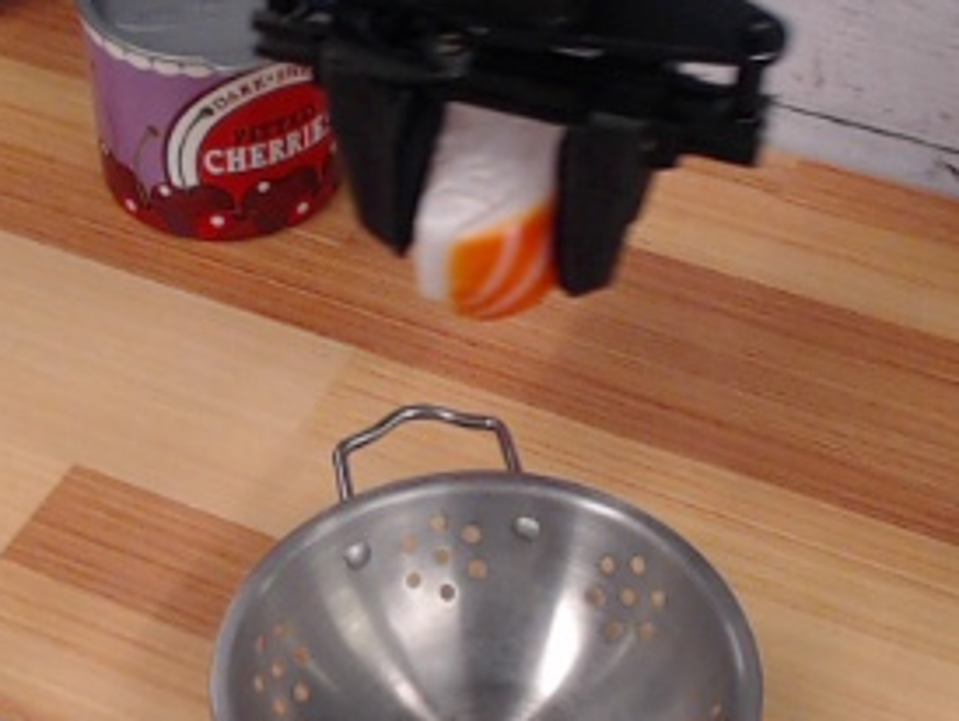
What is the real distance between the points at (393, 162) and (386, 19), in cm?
2.9
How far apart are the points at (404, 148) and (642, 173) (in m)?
0.051
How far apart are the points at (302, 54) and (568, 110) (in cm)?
5.4
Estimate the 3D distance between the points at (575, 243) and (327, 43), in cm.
6.1
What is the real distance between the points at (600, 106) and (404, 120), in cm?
4.1
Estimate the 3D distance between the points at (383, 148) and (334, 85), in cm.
1.6
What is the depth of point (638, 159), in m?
0.387
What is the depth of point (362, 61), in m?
0.395
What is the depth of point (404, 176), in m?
0.421
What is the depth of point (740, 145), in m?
0.388
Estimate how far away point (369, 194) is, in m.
0.421
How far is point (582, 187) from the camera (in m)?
0.397
